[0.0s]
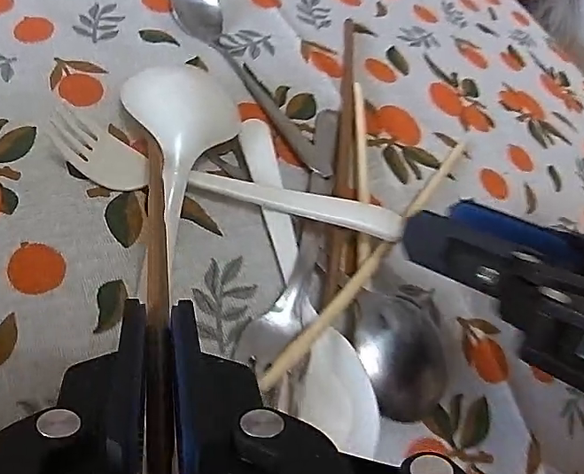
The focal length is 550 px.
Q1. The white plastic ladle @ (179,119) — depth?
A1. Roughly 213 mm.

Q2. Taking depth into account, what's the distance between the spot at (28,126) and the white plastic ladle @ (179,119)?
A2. Looks like 65 mm.

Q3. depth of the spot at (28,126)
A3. About 206 mm from the camera.

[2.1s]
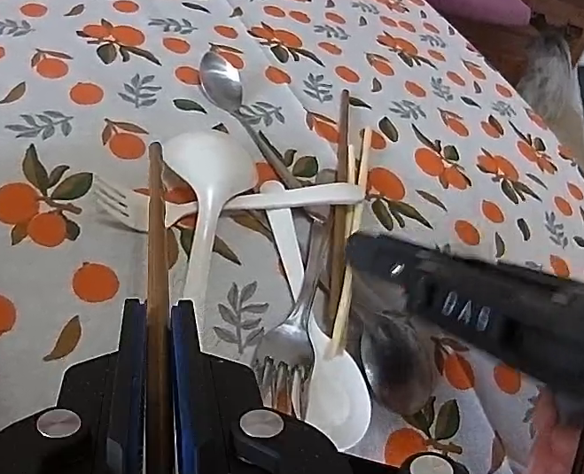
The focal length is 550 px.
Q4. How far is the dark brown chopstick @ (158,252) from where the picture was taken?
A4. Roughly 152 mm.

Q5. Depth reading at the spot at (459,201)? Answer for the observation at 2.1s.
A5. The camera is 371 mm from the spot at (459,201).

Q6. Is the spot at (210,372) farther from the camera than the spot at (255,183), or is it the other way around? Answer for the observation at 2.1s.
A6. The spot at (255,183) is farther.

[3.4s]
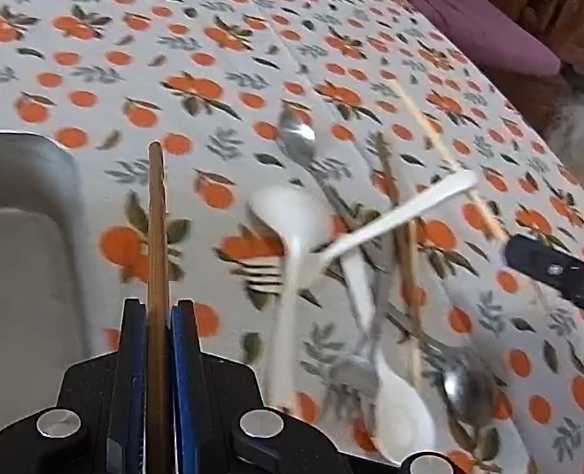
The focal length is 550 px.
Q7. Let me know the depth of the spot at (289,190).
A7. Somewhere near 331 mm.

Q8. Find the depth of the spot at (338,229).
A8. It's 357 mm away.

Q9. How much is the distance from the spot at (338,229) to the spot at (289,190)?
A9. I get 47 mm.

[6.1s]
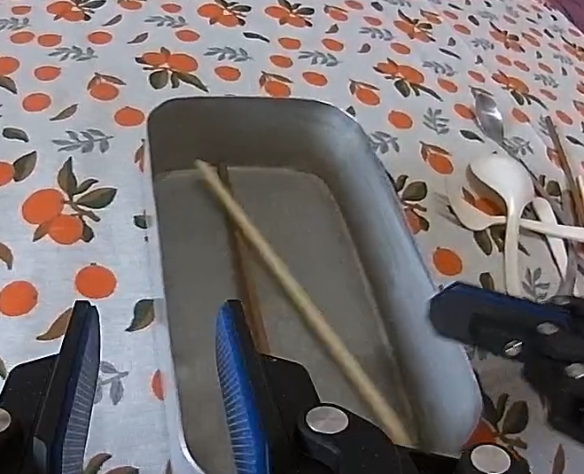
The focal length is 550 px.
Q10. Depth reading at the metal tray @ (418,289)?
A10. I'd estimate 259 mm.

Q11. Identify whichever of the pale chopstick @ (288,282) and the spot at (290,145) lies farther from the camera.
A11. The spot at (290,145) is the farther one.

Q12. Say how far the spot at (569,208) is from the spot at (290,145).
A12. I'd say 241 mm.

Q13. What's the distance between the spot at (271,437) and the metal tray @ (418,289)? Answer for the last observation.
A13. Just about 184 mm.

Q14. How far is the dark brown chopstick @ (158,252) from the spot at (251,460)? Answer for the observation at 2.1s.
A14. The distance is about 89 mm.

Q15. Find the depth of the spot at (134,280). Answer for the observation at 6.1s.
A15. It's roughly 269 mm from the lens.

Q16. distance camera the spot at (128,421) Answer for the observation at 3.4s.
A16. Close to 76 mm.

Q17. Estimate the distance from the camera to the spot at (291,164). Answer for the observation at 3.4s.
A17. About 385 mm from the camera.

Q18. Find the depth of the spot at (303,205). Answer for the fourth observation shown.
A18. Looks like 330 mm.

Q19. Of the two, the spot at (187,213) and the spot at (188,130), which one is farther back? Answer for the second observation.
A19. The spot at (188,130), by depth.

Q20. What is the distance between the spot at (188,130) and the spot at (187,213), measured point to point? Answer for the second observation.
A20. It's about 72 mm.

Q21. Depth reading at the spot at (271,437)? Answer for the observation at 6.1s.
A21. Depth: 87 mm.

